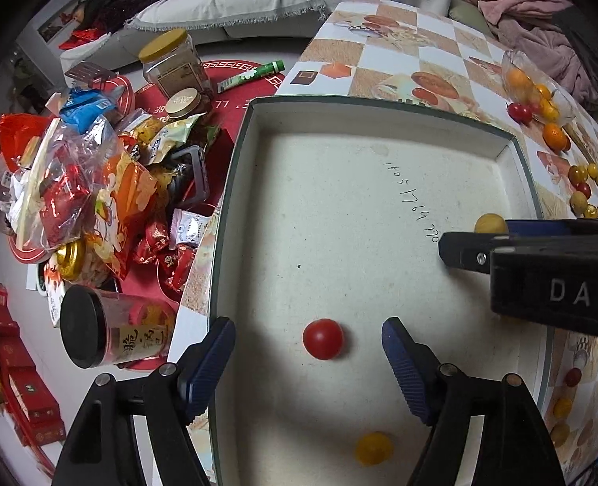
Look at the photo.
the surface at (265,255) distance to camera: 146 millimeters
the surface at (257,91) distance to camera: 450 millimeters
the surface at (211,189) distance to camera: 327 millimeters
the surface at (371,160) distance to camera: 158 millimeters
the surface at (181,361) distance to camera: 75 millimeters
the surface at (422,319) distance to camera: 127 millimeters
